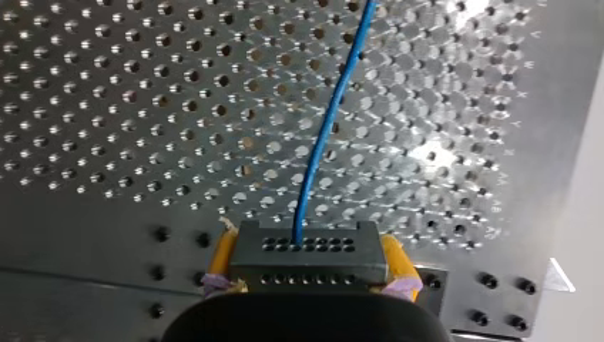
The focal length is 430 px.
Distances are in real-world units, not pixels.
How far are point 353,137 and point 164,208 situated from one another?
0.144 m

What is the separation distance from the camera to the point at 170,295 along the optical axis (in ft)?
1.049

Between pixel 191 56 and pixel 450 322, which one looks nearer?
pixel 191 56

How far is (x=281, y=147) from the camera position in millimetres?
299

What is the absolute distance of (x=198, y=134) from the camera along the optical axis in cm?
29.7

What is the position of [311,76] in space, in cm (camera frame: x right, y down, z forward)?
(0.5, -7.2, 28.9)

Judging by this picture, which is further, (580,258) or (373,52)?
(580,258)

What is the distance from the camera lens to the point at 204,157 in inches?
11.80

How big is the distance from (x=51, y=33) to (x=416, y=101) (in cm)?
24.7

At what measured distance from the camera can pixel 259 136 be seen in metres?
0.297

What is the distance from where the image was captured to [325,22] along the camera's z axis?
11.14 inches

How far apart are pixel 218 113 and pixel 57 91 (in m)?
0.108

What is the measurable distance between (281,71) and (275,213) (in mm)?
98

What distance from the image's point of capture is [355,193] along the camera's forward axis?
0.305 m

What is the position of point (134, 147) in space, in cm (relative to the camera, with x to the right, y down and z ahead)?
(-11.7, -2.5, 29.8)

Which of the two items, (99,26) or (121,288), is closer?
(99,26)

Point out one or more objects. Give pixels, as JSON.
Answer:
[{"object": "connector", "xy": [306, 251]}]

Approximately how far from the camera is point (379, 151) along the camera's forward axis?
300 millimetres
